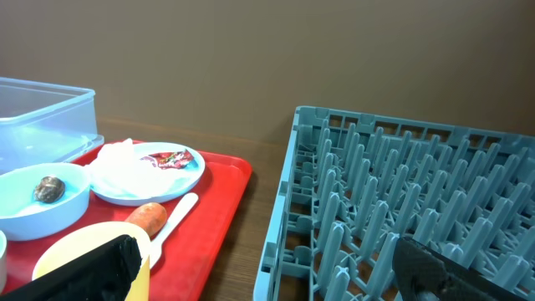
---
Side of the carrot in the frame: left.
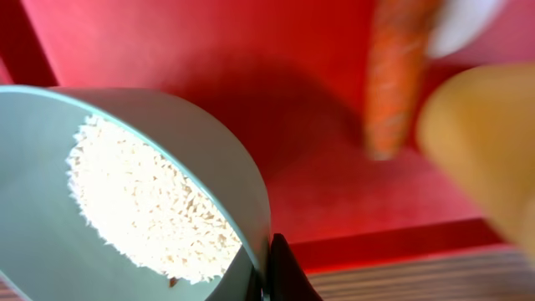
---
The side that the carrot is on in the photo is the right.
